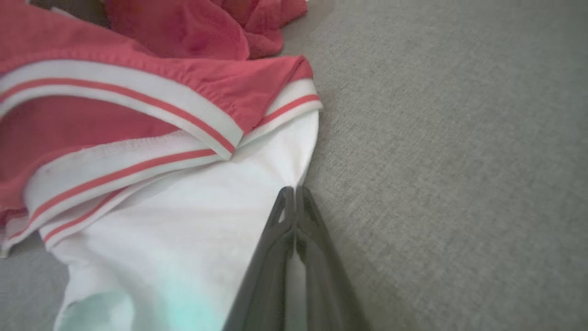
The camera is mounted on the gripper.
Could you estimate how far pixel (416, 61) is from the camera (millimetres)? Approximately 132 mm.
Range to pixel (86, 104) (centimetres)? Roughly 9.8 cm.
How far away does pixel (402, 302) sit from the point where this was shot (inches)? Depth: 3.1 in.
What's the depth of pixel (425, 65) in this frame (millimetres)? The depth is 129 mm.
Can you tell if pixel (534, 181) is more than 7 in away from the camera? no
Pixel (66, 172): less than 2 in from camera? no
